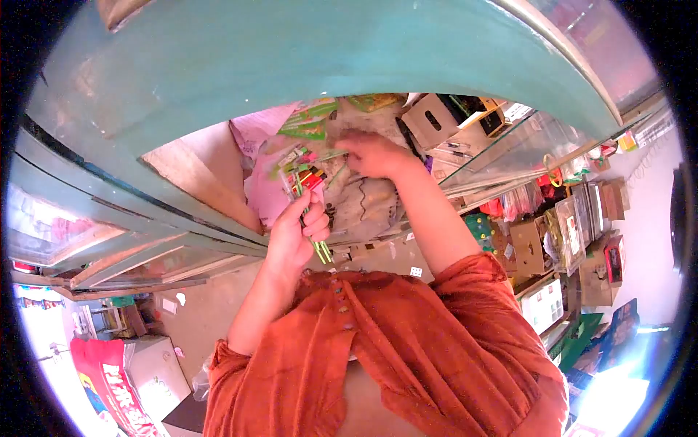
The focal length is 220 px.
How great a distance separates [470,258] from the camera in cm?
29.3

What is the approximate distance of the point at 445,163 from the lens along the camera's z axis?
0.492 meters

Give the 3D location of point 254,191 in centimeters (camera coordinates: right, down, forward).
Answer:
(-19.1, -5.5, 42.3)

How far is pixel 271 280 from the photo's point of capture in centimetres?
32.8

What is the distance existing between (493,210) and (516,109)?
0.649 metres

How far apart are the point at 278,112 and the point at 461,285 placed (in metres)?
0.446

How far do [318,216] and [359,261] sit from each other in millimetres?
855

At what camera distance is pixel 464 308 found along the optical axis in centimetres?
22.5

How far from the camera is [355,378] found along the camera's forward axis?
0.185 metres

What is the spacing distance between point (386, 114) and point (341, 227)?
0.291 meters

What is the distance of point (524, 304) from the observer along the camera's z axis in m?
0.857

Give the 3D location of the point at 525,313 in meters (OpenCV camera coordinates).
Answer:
(0.961, 0.509, 0.845)

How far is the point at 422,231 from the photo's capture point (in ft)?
1.165

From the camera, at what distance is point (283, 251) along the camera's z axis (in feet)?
1.097

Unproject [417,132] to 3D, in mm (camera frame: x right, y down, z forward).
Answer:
(156, -197, 462)

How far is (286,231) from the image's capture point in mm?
336
